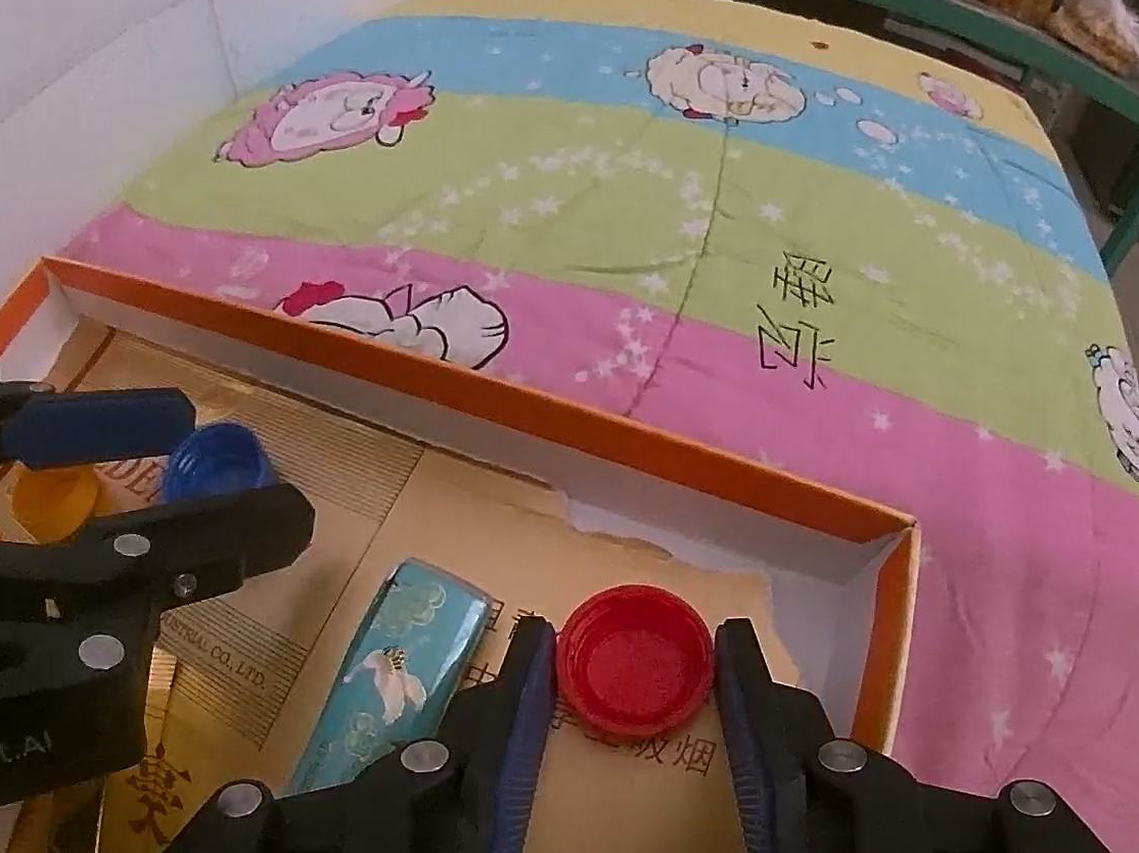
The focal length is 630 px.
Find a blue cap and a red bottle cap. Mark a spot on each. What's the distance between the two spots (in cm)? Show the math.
Blue cap: at (222, 458), depth ≈ 13.5 cm
Red bottle cap: at (637, 651), depth ≈ 12.3 cm
Difference in the image plane ≈ 11.2 cm
Depth difference = 13.5 - 12.3 = 1.2 cm
Distance = √(difference in the image plane² + depth difference²) = √(11.2² + 1.2²) = 11.3 cm
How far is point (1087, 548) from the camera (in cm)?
15.4
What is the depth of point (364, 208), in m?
0.209
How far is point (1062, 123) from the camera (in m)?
1.444
